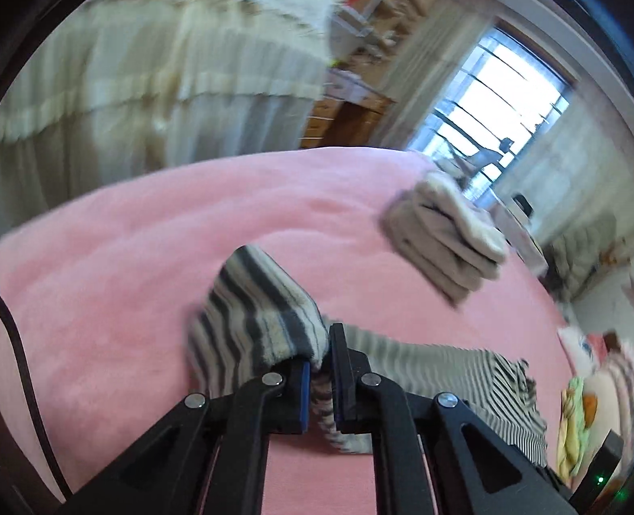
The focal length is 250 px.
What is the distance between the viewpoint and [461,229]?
1.164ft

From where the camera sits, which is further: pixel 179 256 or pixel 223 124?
pixel 223 124

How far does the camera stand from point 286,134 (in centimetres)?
108.4

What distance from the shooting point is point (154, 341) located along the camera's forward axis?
5.37 inches

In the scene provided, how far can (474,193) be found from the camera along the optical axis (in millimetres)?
2012

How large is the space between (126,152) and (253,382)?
709 mm

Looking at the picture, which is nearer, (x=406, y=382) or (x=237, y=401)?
(x=237, y=401)

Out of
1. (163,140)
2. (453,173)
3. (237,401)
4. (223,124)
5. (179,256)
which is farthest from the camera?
(453,173)

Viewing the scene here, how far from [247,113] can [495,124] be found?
2213 millimetres

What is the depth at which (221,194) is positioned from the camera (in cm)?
25.1

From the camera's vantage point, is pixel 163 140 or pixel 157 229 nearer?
pixel 157 229

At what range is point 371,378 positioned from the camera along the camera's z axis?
7.6cm

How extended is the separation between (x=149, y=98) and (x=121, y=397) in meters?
0.674

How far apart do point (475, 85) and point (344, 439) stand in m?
2.708

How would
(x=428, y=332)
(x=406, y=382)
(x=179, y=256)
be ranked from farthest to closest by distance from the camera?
(x=428, y=332), (x=406, y=382), (x=179, y=256)

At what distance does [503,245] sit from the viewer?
0.327 metres

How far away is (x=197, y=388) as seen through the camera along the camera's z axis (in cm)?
13.2

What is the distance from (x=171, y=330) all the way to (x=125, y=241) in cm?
8.9

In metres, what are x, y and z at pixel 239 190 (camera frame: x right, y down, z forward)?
(-0.089, -0.077, 0.269)

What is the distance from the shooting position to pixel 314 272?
25.6 centimetres

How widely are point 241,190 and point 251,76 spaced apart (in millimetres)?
691

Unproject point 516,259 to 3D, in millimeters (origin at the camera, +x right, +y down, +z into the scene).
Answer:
(1121, -3, 1060)

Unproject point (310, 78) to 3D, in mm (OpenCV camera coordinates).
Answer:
(-26, -792, 885)
